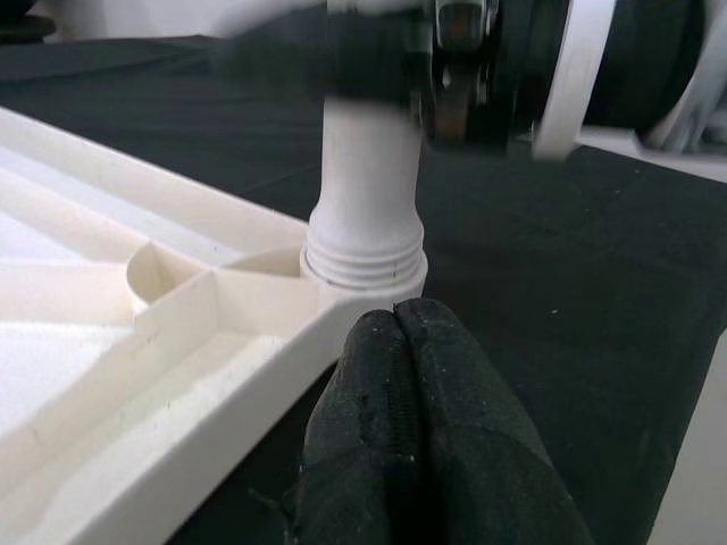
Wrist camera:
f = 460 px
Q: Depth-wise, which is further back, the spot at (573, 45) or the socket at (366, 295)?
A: The socket at (366, 295) is farther.
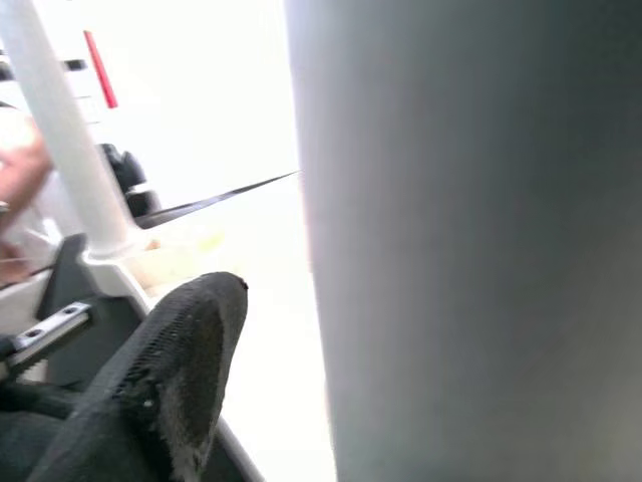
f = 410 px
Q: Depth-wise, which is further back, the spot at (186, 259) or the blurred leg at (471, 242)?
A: The spot at (186, 259) is farther.
